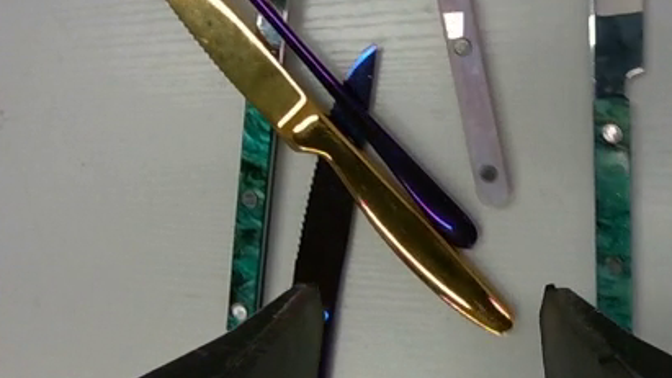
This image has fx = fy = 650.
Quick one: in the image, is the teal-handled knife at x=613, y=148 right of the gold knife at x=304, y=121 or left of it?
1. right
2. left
1
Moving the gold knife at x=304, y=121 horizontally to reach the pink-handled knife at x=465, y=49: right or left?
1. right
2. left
1
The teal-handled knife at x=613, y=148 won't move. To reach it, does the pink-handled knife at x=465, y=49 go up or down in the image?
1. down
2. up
1
